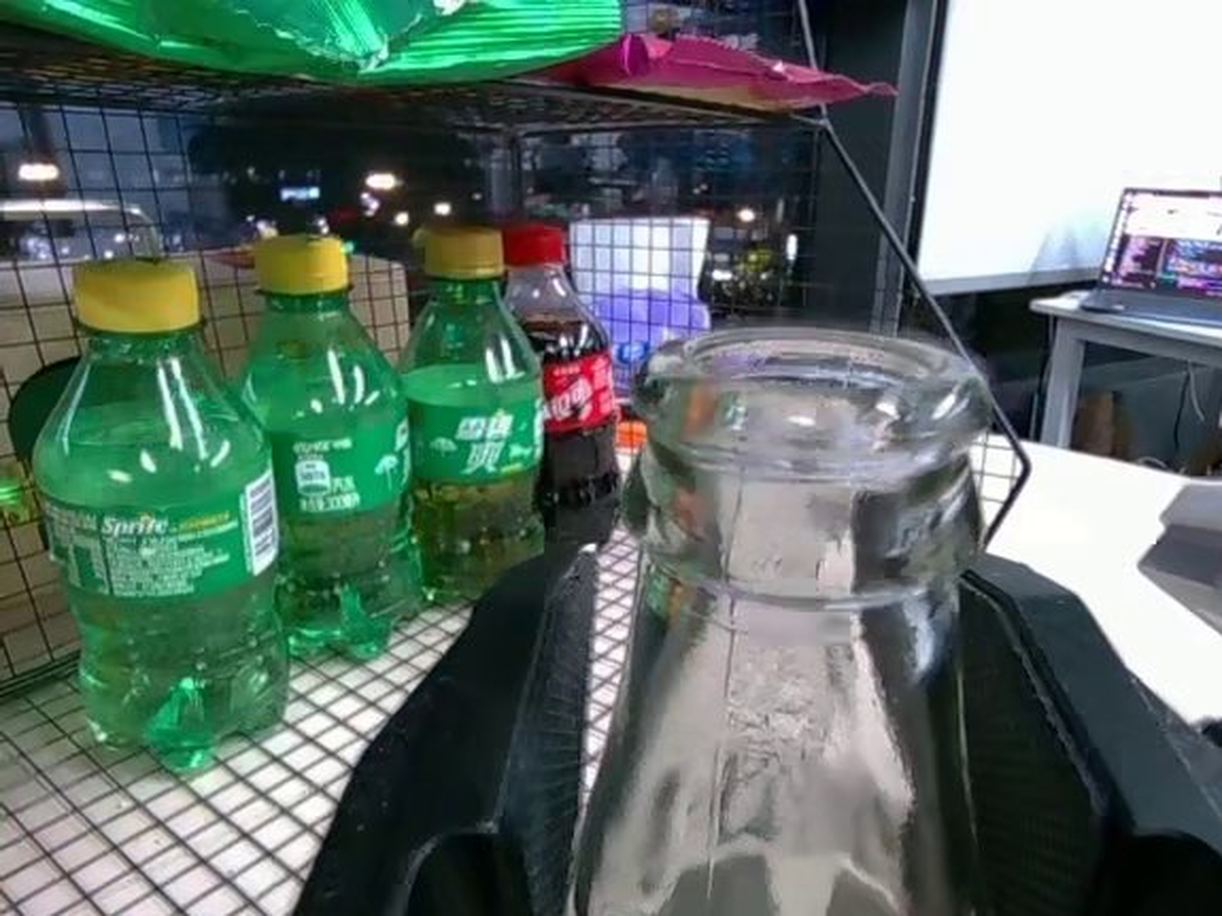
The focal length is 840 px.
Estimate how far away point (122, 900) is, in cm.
23.1
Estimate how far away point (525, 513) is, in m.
0.39
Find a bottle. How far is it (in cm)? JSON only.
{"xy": [154, 472], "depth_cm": 24.2}
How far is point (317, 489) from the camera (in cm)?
30.6
